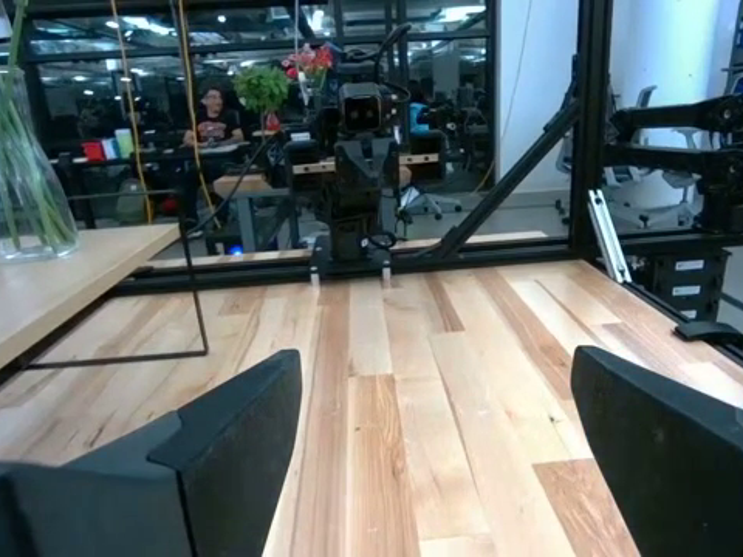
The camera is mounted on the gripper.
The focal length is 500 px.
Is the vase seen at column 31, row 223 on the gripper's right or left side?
left
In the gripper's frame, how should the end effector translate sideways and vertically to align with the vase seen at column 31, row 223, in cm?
30.3 to the left; 3.6 down
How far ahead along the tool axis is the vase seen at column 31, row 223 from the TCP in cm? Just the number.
29.4
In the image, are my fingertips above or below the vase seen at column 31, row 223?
below
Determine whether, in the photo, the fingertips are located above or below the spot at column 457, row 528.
above
